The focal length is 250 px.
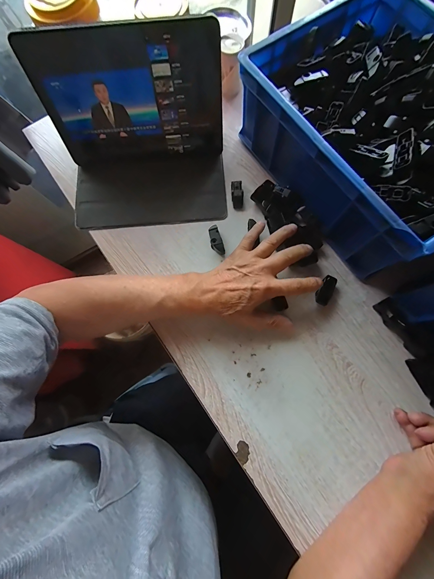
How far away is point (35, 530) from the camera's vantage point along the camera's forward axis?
7.57 inches

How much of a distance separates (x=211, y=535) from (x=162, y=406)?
0.222 meters

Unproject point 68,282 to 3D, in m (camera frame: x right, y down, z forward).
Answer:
(-0.189, -0.009, 0.317)

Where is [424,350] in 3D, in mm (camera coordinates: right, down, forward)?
(283, 84, 339)

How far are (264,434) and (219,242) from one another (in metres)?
0.278

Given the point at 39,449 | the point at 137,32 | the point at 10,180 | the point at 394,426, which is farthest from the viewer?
the point at 10,180

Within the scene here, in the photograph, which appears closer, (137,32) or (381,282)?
(137,32)

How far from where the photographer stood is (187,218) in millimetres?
415

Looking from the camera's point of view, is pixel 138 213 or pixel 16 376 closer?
pixel 16 376

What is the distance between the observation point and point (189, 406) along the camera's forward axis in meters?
0.494

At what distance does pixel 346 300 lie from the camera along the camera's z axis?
1.208ft

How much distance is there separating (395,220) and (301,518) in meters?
0.371

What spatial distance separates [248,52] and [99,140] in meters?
0.253

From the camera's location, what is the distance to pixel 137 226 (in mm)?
414

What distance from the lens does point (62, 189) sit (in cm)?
43.6

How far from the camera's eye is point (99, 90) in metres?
0.346

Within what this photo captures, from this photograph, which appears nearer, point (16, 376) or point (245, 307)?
point (16, 376)

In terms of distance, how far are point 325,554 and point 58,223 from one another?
134.7cm

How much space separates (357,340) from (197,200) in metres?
0.329

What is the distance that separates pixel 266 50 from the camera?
332 millimetres

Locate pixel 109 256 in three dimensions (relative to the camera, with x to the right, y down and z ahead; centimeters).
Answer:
(-17.2, -5.3, 39.9)

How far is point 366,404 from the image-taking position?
1.106 ft

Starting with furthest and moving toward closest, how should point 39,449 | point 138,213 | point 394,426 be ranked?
point 138,213 → point 394,426 → point 39,449
